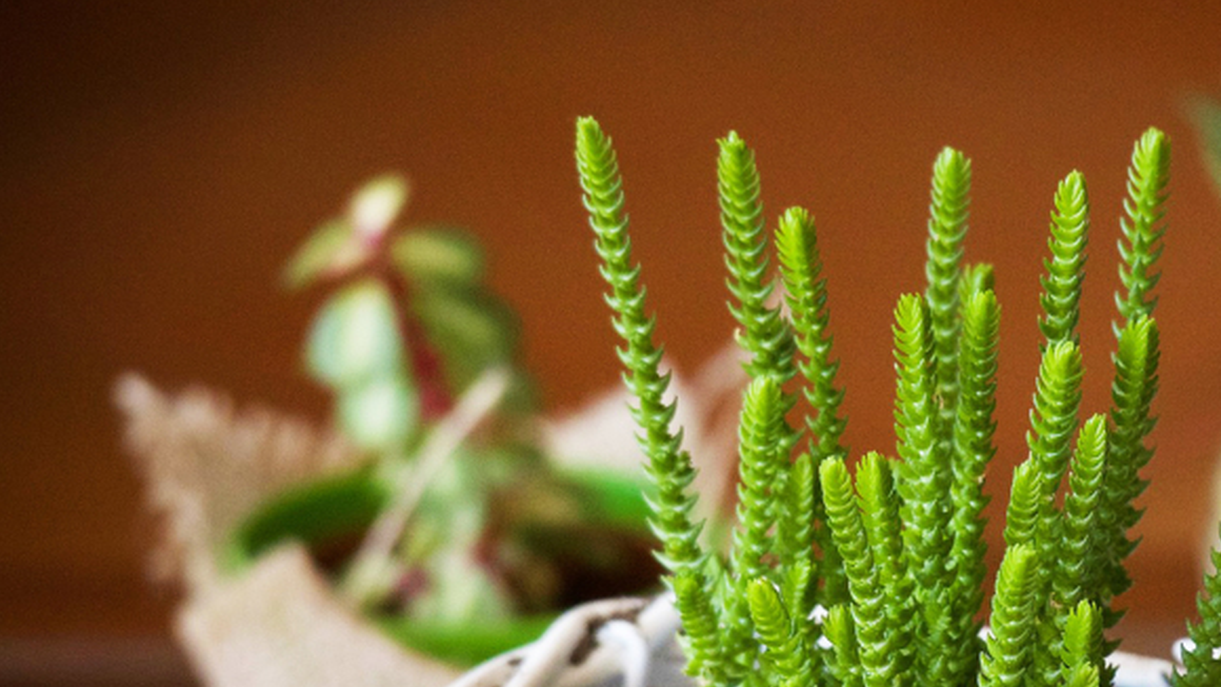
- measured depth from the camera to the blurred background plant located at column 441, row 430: 53.8 cm
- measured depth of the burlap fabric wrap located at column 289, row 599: 52.3 cm
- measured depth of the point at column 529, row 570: 54.9 cm
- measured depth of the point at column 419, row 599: 54.9 cm
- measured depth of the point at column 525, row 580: 54.8 cm
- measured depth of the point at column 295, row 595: 52.4 cm
